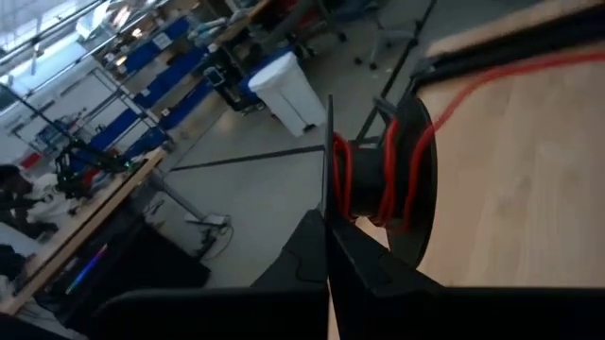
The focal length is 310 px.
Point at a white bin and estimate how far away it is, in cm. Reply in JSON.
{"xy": [280, 85], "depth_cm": 238.8}
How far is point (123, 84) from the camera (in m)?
4.689
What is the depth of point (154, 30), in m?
4.934
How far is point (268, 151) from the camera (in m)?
2.907
